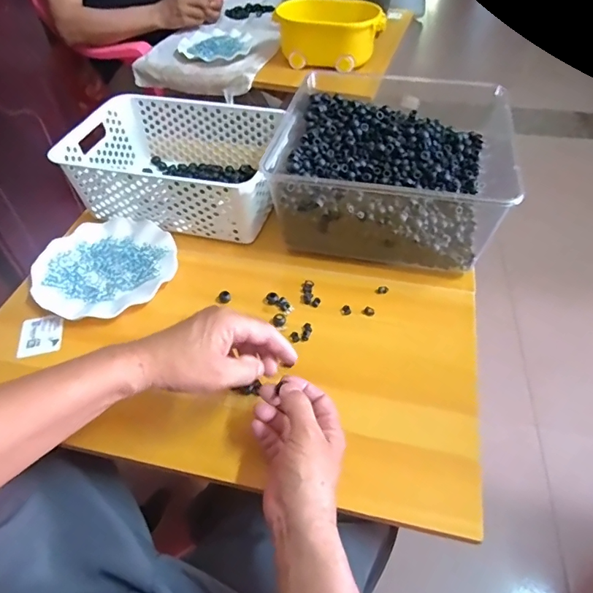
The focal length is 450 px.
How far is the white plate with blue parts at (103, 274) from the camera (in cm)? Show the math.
Opposite edges: (30, 282), (177, 257)
True size ≈ 20.3 cm
Size in the image = √((177 − 30)² + (282 − 257)²) = 149 px
Depth = focal length × true size ÷ size in the image = 450 × 20.3 ÷ 149 = 61.3 cm
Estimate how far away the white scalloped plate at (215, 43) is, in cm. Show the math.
Opposite edges: (177, 47), (253, 43)
True size ≈ 19.3 cm
Size in the image = √((253 − 177)² + (47 − 43)²) = 76 px
Depth = focal length × true size ÷ size in the image = 450 × 19.3 ÷ 76 = 114.3 cm
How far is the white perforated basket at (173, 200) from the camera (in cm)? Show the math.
Opposite edges: (47, 154), (267, 182)
True size ≈ 34.2 cm
Size in the image = √((267 − 47)² + (182 − 154)²) = 222 px
Depth = focal length × true size ÷ size in the image = 450 × 34.2 ÷ 222 = 69.3 cm
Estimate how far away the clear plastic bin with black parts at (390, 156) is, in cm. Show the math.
Opposite edges: (259, 168), (518, 168)
True size ≈ 36.6 cm
Size in the image = 518 − 259 = 259 px
Depth = focal length × true size ÷ size in the image = 450 × 36.6 ÷ 259 = 63.6 cm
